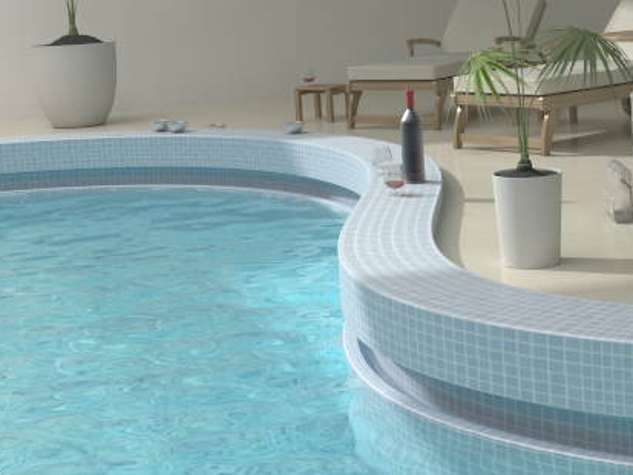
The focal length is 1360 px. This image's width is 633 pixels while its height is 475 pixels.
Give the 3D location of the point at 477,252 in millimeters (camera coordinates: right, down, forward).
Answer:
(603, 54, 5077)

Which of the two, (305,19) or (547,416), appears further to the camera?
(305,19)

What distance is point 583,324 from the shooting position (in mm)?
3678

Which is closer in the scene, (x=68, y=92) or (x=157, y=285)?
(x=157, y=285)

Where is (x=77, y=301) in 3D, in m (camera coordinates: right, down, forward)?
(-1.01, 0.27, 5.89)

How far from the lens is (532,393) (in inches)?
146

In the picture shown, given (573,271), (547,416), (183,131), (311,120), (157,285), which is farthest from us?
(311,120)

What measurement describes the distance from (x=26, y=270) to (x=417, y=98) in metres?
5.34

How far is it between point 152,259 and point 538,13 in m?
4.62

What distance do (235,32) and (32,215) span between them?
421 centimetres

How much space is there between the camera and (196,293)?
5.88 metres

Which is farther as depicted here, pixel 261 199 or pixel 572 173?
pixel 261 199

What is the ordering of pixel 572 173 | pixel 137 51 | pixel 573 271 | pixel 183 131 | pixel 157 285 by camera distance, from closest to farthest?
pixel 573 271 < pixel 157 285 < pixel 572 173 < pixel 183 131 < pixel 137 51

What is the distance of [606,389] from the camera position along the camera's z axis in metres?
3.55

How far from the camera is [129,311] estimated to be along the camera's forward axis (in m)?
5.63

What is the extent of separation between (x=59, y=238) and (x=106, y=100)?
11.1 feet

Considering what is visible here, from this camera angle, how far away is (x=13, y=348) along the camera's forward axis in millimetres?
5183

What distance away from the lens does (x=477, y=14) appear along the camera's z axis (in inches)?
405

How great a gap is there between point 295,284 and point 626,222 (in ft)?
4.75

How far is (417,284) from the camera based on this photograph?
4.27 metres

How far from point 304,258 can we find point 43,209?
255cm

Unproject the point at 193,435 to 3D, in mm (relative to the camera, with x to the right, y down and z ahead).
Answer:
(-356, 576, 4057)

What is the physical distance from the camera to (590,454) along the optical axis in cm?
364
